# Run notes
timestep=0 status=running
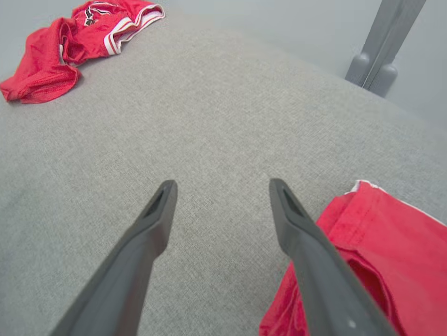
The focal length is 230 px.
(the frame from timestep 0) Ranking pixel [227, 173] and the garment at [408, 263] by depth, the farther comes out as pixel [227, 173].
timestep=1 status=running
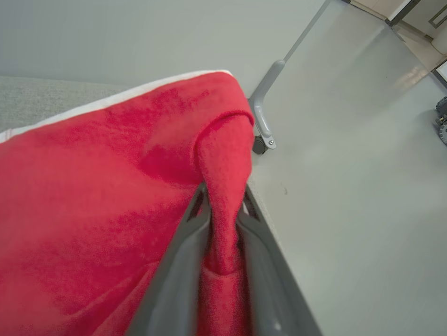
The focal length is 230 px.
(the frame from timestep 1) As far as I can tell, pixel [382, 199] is 1.052 meters from the camera.
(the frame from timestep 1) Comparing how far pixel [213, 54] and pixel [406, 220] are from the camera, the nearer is pixel [213, 54].
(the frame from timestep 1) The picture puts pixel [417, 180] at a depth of 1.291 meters.
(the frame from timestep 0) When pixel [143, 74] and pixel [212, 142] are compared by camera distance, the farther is pixel [143, 74].
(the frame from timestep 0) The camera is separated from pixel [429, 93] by 0.516 meters.
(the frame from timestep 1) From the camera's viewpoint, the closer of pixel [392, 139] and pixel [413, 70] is pixel [392, 139].
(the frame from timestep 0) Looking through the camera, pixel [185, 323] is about 0.172 meters away.
